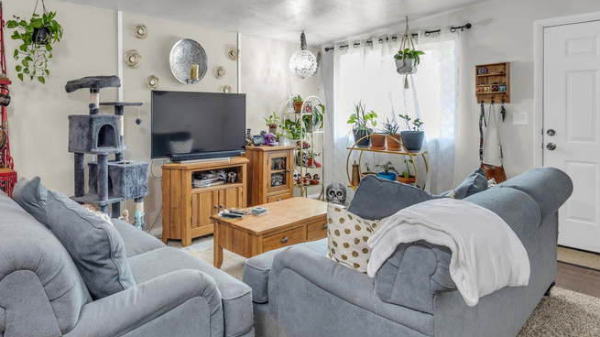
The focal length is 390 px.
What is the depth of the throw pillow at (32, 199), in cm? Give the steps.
Edges: (39, 177), (39, 222)
Real size ≈ 21.9 cm
Size in the image = 222 − 177 = 45 px
Distance from the camera = focal length × real size ÷ size in the image = 390 × 21.9 ÷ 45 = 189.8 cm
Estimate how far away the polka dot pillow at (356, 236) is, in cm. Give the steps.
Edges: (327, 204), (384, 222)
Real size ≈ 25.0 cm
Size in the image = √((384 − 327)² + (222 − 204)²) = 60 px
Distance from the camera = focal length × real size ÷ size in the image = 390 × 25.0 ÷ 60 = 162.5 cm
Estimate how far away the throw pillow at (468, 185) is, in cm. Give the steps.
Edges: (443, 195), (481, 167)
Real size ≈ 23.1 cm
Size in the image = √((481 − 443)² + (195 − 167)²) = 47 px
Distance from the camera = focal length × real size ÷ size in the image = 390 × 23.1 ÷ 47 = 191.7 cm
